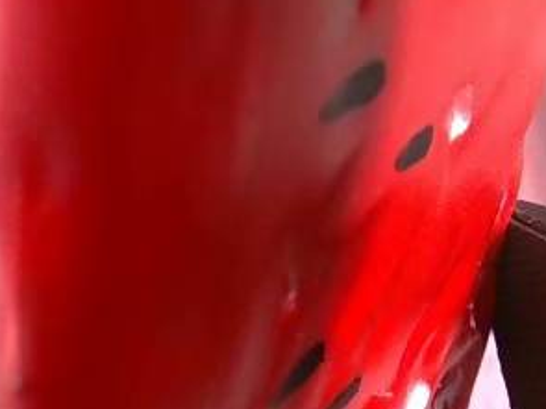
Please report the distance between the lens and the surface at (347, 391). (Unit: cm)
The surface at (347, 391) sits about 7.5 centimeters away.
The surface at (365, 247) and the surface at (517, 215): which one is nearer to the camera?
The nearer one is the surface at (365, 247).
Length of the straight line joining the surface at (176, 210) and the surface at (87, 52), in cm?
Just about 1.5 centimeters.
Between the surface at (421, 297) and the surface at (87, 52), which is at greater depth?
The surface at (421, 297) is the more distant one.
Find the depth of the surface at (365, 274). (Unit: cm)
Maybe 6.9 centimeters.
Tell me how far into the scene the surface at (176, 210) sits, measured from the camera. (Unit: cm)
That's 6.0 centimeters.
